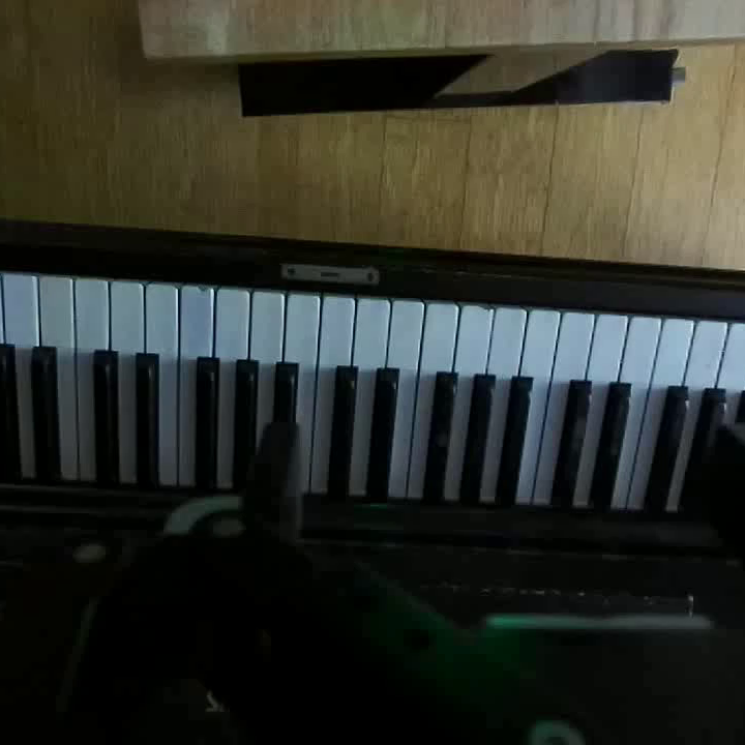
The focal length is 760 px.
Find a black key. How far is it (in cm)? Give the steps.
Position in the image: (582, 389)
Opposite edges: (560, 506), (582, 381)
Size in pixels = sqrt((582 - 560)^2 + (506 - 381)^2) = 127 px
Actual size ≈ 9.6 cm
Distance from the camera = focal length * actual size / size in pixels = 760 * 9.6 / 127 = 57.4 cm
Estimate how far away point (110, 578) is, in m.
0.102
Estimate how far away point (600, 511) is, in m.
0.564
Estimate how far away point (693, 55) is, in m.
1.218
